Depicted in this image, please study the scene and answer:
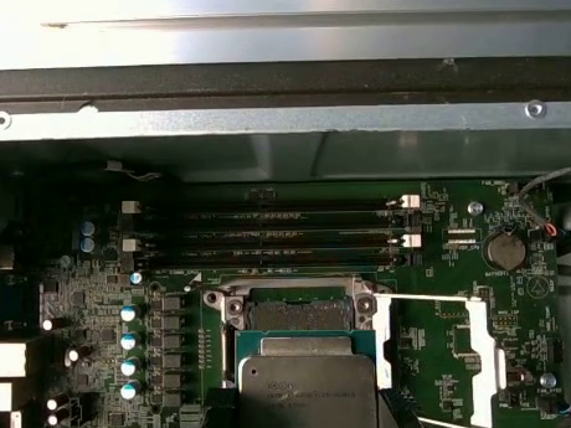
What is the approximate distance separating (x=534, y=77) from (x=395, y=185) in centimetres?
14.9

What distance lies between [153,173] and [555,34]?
0.835 feet

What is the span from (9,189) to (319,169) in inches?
5.78

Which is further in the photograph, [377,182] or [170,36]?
[170,36]

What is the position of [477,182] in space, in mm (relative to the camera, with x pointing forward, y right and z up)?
(275, 107, 17)

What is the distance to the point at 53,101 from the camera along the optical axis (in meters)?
0.126

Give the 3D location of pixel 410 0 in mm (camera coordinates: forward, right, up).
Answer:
(302, 77, 131)

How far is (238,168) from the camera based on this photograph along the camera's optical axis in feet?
0.815

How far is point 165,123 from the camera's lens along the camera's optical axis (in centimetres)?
12.6

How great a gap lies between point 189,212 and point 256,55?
10.7 centimetres

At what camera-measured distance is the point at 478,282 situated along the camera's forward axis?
0.270 m

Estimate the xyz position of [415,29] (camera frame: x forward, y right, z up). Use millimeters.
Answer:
(301, 79, 113)

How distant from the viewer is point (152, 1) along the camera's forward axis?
30.2cm

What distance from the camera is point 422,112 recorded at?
126 millimetres

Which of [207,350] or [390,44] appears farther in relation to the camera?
[390,44]

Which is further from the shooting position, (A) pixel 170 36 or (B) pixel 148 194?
(A) pixel 170 36

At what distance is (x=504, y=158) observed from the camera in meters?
0.226

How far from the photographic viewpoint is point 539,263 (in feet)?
0.889

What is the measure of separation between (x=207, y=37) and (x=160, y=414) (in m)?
0.222

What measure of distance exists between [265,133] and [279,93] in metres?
0.011

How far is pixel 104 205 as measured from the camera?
27.4 centimetres

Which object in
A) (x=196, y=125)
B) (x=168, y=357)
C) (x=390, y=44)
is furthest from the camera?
(x=390, y=44)

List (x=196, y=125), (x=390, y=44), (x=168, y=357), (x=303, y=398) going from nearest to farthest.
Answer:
(x=196, y=125)
(x=303, y=398)
(x=168, y=357)
(x=390, y=44)
